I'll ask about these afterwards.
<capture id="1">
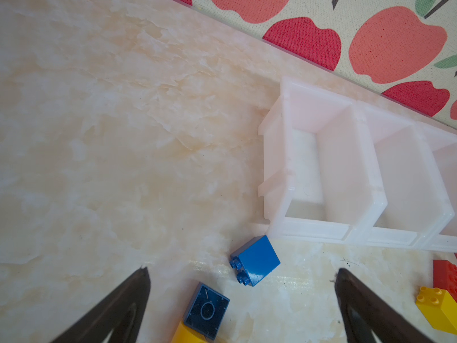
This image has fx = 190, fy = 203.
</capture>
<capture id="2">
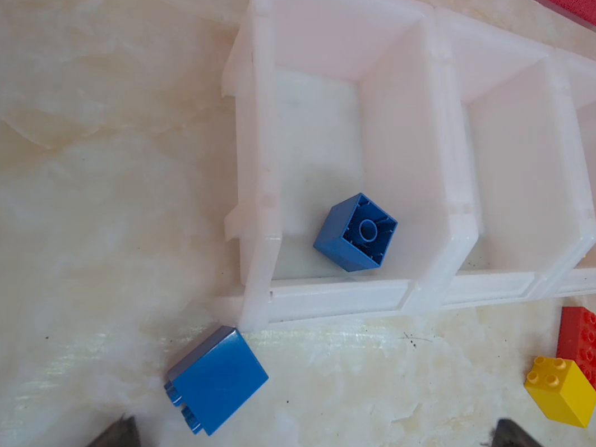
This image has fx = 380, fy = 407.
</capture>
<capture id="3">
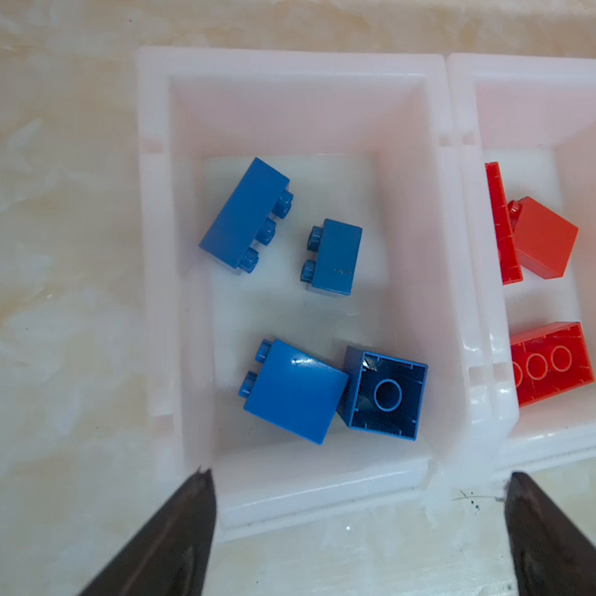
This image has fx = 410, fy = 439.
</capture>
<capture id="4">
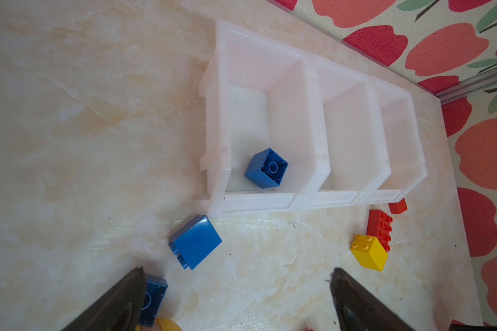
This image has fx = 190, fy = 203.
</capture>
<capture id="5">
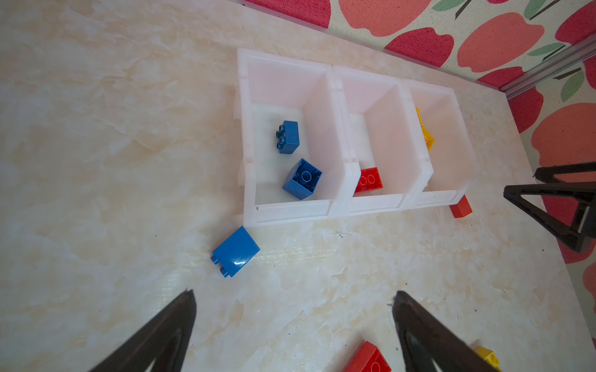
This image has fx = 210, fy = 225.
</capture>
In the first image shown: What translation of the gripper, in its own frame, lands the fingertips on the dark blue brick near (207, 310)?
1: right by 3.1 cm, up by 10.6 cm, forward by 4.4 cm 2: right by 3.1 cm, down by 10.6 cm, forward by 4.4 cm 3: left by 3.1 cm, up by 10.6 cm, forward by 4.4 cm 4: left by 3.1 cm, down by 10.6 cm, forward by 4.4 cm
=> 4
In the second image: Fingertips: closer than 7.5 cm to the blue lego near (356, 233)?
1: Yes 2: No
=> 2
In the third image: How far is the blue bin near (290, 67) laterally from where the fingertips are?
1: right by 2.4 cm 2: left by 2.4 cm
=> 2
